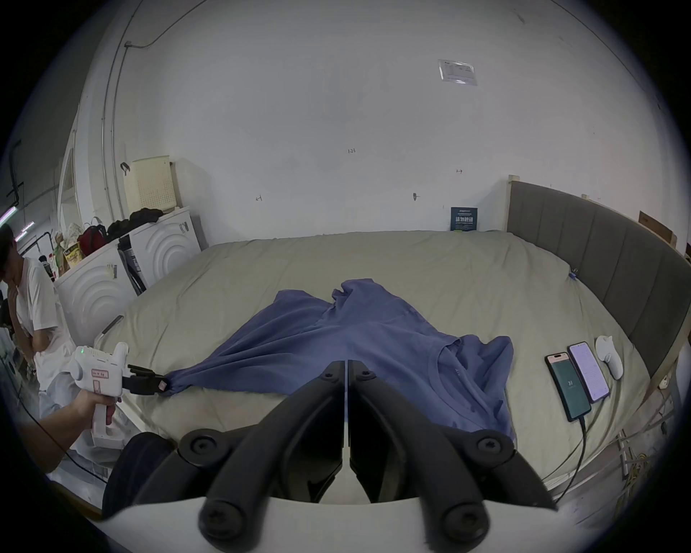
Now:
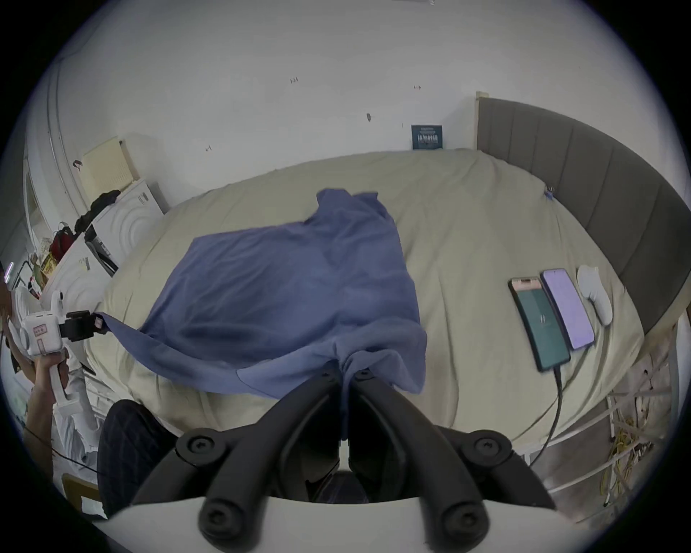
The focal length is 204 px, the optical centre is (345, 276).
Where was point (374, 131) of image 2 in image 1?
[416, 210]
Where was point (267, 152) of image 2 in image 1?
[316, 215]
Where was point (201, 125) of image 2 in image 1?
[255, 173]
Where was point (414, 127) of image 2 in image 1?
[453, 209]
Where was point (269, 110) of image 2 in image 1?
[324, 176]
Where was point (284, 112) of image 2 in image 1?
[338, 180]
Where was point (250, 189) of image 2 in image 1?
[302, 251]
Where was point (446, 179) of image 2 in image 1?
[488, 265]
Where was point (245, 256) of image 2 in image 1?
[318, 323]
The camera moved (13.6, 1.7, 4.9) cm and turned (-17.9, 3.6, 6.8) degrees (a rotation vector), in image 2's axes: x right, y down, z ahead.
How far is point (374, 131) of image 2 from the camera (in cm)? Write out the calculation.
Match in image 1: (416, 210)
Lens distortion: too large to triangulate
Estimated depth ≈ 89.7 cm
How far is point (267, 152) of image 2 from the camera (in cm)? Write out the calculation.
Match in image 1: (316, 215)
Lens distortion: too large to triangulate
Estimated depth ≈ 97.6 cm
